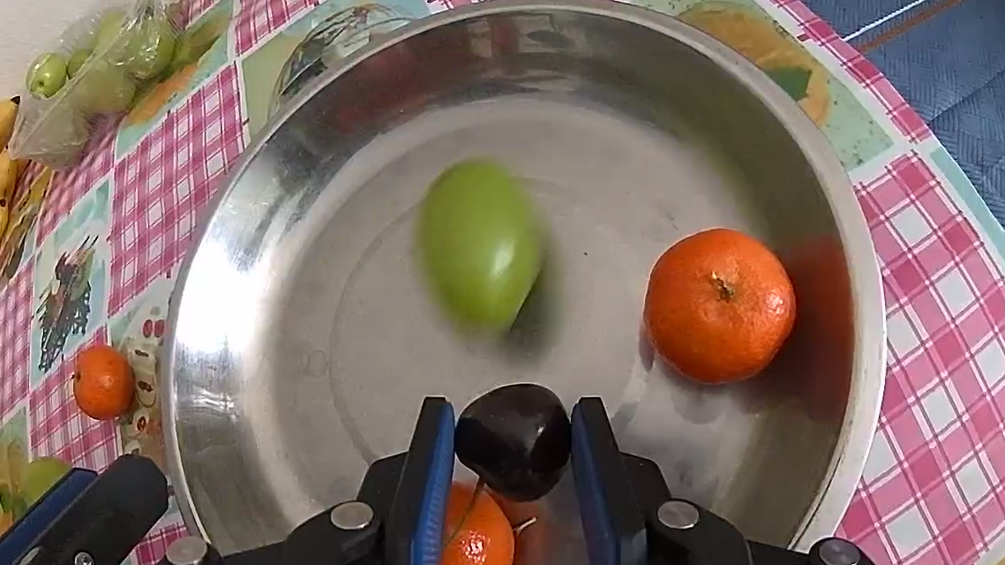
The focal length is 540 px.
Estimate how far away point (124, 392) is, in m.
0.208
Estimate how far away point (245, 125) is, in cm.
25.6
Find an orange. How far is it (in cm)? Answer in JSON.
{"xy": [472, 553], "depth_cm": 11.9}
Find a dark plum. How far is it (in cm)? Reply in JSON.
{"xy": [514, 442], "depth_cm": 11.2}
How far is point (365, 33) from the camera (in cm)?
25.0
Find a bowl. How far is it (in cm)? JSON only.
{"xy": [219, 279], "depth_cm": 19.1}
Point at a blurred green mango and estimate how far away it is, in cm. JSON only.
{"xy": [481, 259], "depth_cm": 14.6}
